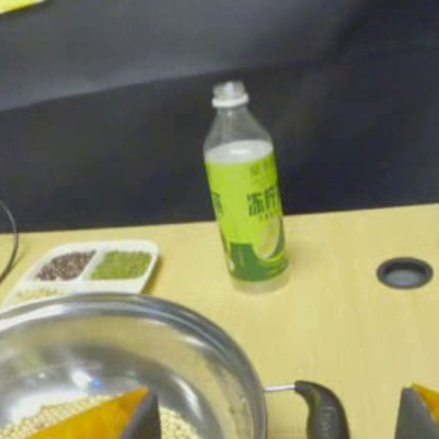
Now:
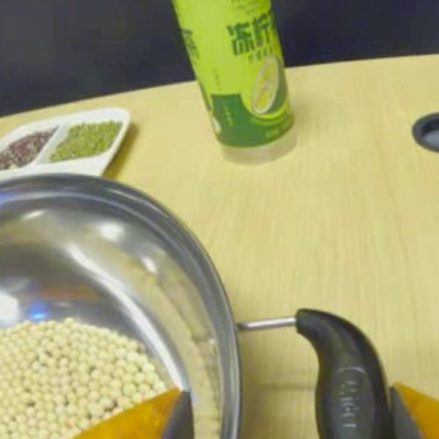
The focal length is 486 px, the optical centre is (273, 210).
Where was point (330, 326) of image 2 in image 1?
[315, 388]
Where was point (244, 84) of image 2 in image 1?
[254, 236]
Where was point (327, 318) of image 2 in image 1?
[313, 386]
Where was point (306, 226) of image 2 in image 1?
[295, 341]
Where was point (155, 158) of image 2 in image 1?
[178, 284]
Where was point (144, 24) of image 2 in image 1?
[170, 167]
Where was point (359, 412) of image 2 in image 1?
[328, 438]
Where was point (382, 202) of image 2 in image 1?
[350, 324]
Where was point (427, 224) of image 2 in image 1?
[382, 340]
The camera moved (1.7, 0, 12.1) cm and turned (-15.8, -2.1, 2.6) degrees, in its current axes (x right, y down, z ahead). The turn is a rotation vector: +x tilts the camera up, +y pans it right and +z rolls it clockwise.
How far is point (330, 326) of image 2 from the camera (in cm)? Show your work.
Match in image 1: (315, 388)
Lens distortion: too large to triangulate
Depth ≈ 15.0 cm
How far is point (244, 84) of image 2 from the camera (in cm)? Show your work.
Match in image 1: (254, 236)
Lens distortion: too large to triangulate
Depth ≈ 31.0 cm
